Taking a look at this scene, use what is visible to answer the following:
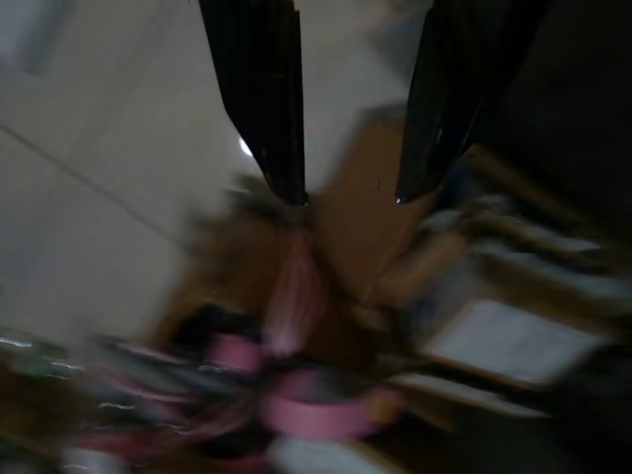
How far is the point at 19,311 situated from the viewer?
95.2cm

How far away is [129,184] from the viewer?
0.833 m

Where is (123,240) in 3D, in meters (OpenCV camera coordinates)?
(-0.434, -0.008, 0.879)

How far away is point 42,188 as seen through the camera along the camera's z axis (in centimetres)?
83.2

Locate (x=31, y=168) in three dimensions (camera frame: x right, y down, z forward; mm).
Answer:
(-602, -160, 817)

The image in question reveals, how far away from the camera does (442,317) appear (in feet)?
1.582

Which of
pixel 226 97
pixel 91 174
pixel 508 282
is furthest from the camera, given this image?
pixel 91 174

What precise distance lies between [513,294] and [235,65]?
0.465 meters

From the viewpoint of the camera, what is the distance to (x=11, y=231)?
2.834ft

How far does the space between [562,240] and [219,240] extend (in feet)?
2.007

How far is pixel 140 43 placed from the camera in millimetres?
712

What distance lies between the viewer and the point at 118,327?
982 millimetres

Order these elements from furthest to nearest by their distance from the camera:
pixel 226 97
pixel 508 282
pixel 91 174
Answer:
pixel 91 174 > pixel 508 282 > pixel 226 97

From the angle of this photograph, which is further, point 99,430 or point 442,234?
point 99,430

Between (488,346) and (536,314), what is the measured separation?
70mm

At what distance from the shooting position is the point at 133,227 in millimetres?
868

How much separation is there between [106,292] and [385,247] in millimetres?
728

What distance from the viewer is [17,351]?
39.93 inches

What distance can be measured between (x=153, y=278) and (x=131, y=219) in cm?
15.1

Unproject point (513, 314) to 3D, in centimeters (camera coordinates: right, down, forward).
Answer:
(23.1, 8.3, 45.9)

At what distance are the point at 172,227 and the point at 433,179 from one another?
85.4 cm

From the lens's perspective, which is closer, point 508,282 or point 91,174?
point 508,282

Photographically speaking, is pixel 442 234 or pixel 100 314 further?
pixel 100 314
